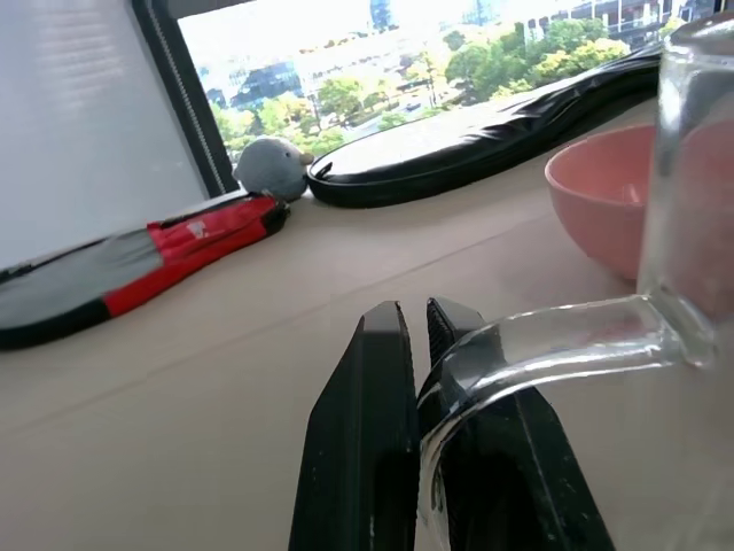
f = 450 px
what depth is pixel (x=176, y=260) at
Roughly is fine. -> Around 14 inches
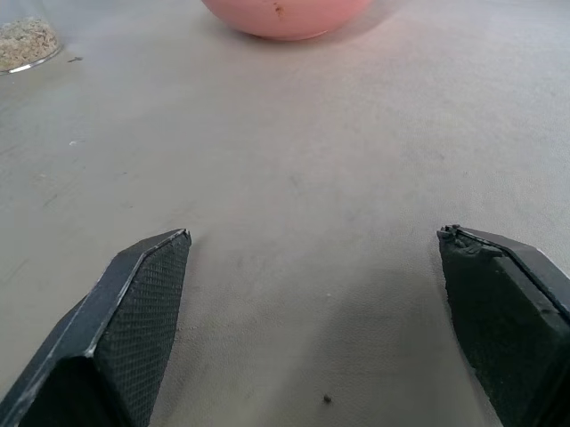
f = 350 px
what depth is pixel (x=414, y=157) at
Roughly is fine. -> Around 5 inches
